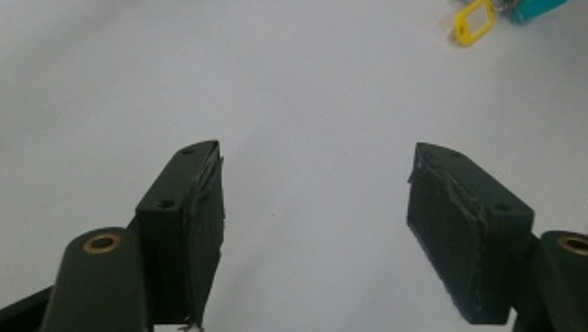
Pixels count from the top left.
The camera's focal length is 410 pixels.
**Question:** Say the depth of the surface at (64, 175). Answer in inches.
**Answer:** 6.6

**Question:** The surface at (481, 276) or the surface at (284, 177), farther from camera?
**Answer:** surface at (284, 177)

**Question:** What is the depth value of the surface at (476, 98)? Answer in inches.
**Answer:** 9.6

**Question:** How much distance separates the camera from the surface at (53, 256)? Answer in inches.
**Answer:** 6.0

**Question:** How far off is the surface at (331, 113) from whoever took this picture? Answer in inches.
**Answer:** 8.4

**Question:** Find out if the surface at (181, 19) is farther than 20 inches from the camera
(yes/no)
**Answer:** no

